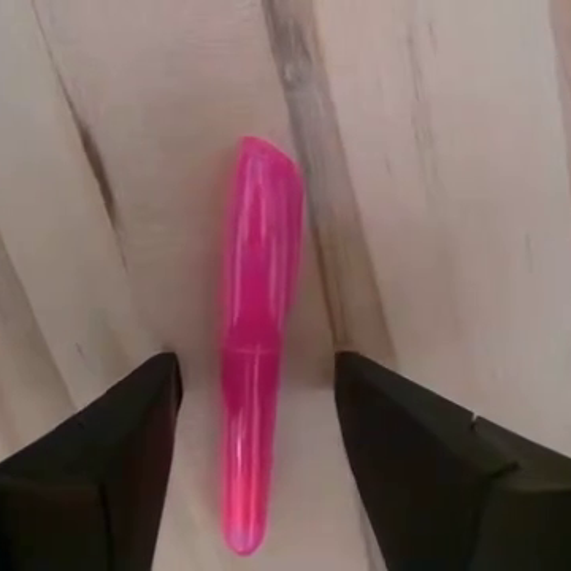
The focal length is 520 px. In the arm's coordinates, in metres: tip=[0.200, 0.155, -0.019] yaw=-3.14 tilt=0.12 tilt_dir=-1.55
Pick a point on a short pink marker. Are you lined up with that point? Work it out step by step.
Short pink marker: pixel (256, 335)
Spot straight below the gripper: (259, 379)
Offset right in the image ≈ -0.001 m
Offset up in the image ≈ 0.012 m
Image right, in the arm's axes = (cos(yaw), sin(yaw)) = (cos(-3.14), sin(-3.14)) = (-1.000, -0.002)
Image up, in the arm's axes = (-sin(yaw), cos(yaw)) = (0.002, -1.000)
Move = offset right × image right + offset up × image up = -0.001 × (-1.000, -0.002) + 0.012 × (0.002, -1.000) = (0.001, -0.012) m
Goal = tip + move = (0.200, 0.155) + (0.001, -0.012) = (0.201, 0.143) m
Distance to move = √(0.001² + (-0.012)²) = 0.012 m
Lined up (within 0.02 m)? 0.012 < 0.02, so yes
